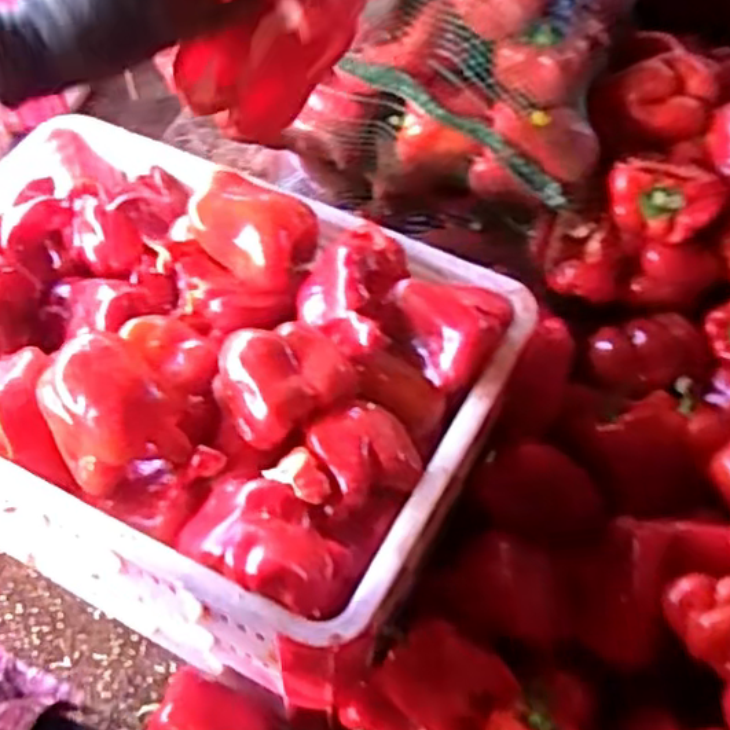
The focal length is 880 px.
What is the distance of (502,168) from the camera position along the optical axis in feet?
2.825

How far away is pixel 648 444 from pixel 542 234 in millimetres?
249

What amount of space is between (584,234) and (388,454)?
409 millimetres

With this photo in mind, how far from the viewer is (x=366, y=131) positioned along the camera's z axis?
2.888 feet

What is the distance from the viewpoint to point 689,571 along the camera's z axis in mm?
731

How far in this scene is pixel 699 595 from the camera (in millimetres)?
699

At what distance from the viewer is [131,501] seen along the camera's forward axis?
646 millimetres

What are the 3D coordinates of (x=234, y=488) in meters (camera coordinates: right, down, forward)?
(-0.096, 0.091, 0.628)

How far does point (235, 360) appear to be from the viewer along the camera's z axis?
0.653 metres

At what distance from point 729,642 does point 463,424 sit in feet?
0.901

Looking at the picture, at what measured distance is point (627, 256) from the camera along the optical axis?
926 mm

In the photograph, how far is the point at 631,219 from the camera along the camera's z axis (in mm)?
870

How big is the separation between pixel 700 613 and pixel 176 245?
20.63 inches

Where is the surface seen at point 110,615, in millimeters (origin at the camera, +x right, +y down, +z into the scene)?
(-258, 255, 854)

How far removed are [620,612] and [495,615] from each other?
0.328 ft

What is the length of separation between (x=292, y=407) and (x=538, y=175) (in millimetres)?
364

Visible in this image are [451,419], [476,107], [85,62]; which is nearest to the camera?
[85,62]

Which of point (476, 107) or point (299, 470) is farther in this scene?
point (476, 107)

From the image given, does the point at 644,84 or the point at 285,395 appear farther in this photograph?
the point at 644,84

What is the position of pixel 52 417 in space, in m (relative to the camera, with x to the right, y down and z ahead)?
(-0.235, 0.040, 0.638)

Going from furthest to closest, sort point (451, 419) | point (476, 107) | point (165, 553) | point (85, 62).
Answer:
1. point (476, 107)
2. point (451, 419)
3. point (165, 553)
4. point (85, 62)

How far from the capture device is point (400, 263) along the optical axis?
735 millimetres

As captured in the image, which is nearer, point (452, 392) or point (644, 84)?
point (452, 392)
